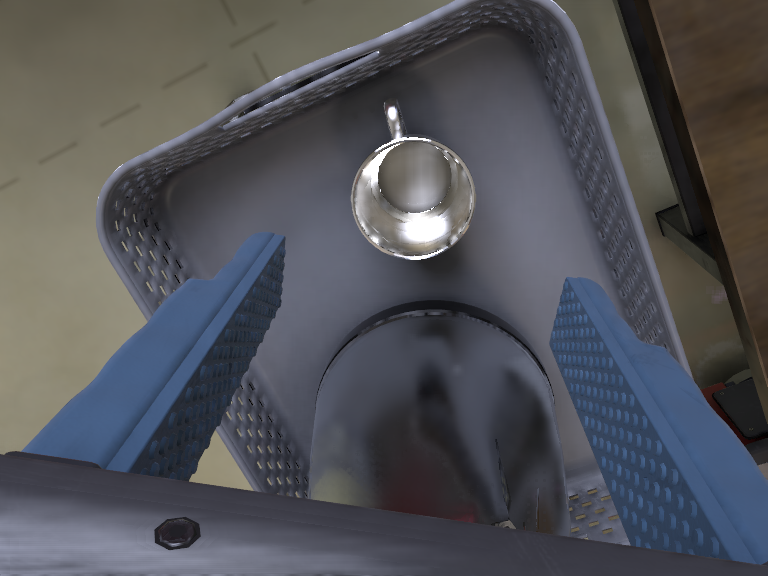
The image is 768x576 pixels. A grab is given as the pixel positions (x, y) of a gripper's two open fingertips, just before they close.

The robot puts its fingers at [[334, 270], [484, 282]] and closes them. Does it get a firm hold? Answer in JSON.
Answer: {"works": false, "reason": "misses"}

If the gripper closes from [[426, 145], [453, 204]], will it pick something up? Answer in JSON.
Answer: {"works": false, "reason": "too_narrow"}

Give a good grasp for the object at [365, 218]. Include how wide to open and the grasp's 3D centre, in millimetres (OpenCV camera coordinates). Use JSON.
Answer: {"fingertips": [[335, 182], [493, 190]], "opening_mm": 84, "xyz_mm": [16, -54, 351]}

